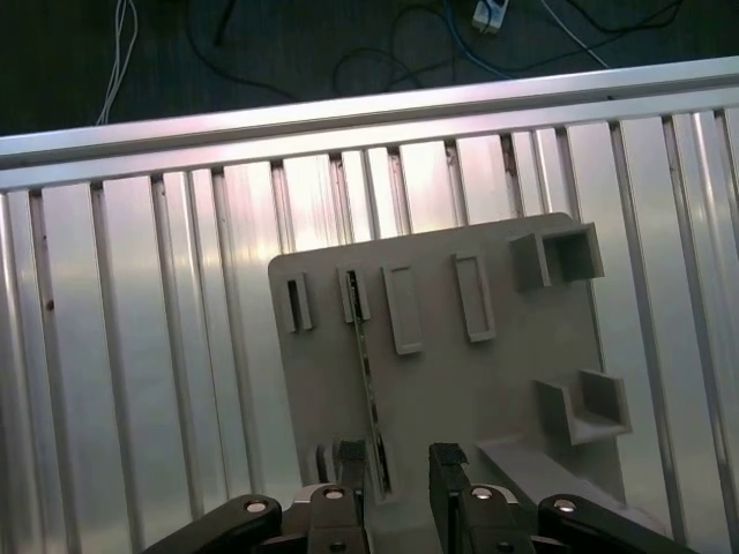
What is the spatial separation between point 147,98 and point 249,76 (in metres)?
0.259

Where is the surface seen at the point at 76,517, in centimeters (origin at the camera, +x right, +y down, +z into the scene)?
(-18.6, 15.0, 29.0)

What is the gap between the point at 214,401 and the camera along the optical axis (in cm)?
29.8

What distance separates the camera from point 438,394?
298mm

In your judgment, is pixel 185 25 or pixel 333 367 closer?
pixel 333 367

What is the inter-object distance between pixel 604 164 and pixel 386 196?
6.15 inches

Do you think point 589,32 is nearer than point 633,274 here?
No

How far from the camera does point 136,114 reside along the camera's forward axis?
1121 mm

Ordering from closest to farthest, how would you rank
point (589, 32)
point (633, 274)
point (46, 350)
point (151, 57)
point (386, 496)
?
point (386, 496) < point (46, 350) < point (633, 274) < point (151, 57) < point (589, 32)

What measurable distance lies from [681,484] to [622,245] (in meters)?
0.169

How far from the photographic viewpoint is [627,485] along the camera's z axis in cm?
30.8

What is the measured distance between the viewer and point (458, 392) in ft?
0.979

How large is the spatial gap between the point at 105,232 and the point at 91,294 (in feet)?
0.139

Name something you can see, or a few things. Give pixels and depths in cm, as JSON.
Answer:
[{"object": "grey tray", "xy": [486, 394], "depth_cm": 29.9}]

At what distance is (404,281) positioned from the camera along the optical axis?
292mm

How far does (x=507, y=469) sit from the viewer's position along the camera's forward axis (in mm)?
256

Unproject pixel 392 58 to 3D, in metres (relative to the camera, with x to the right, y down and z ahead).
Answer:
(0.062, -0.575, 1.161)

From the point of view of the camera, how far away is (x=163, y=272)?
11.94 inches
